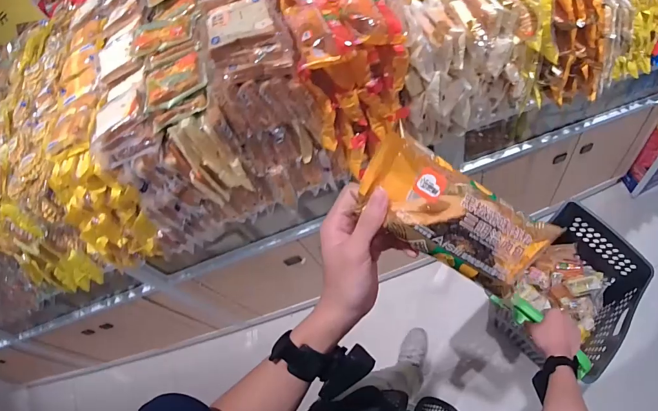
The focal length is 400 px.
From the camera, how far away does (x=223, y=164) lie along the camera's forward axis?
745 mm

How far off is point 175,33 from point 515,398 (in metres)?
1.503

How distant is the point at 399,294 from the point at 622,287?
0.831m

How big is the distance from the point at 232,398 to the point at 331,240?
7.98 inches

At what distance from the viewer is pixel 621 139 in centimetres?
110.7

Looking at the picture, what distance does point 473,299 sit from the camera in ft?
4.741

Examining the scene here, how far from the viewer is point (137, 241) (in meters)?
0.847

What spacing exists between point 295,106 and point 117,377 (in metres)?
1.489

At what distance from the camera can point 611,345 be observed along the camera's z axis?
78.9 cm

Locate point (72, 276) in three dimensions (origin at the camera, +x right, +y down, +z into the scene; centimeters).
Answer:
(-69.1, 18.3, 88.5)

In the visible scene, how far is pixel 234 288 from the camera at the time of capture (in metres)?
1.176

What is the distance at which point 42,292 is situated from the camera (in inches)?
36.32

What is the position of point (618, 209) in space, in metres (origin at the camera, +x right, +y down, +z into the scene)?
(1.258, 0.017, 1.401)

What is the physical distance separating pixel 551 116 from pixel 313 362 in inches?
35.50

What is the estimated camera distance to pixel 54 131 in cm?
68.5

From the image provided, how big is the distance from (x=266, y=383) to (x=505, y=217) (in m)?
0.283

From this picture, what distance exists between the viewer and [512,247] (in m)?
0.328

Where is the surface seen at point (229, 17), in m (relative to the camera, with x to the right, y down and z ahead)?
(-0.184, -0.329, 0.631)
